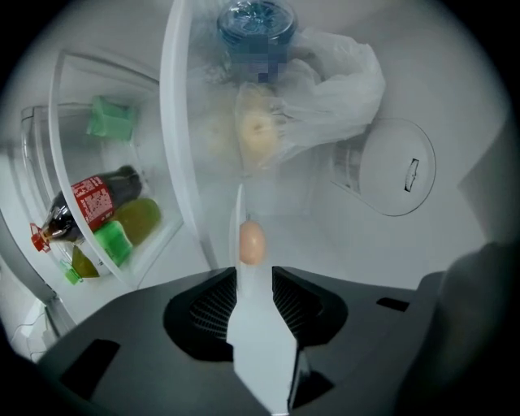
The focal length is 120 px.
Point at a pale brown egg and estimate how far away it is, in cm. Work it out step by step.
Pixel: (252, 243)
Edge pixels: (252, 221), (252, 265)
Size in pixels = 265 − 221 = 44 px
Physical size ≈ 5.1 cm
Distance = focal length × physical size / size in pixels = 120 × 5.1 / 44 = 13.9 cm
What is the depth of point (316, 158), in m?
0.292
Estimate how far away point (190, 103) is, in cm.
23.1
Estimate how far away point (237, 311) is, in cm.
15.4
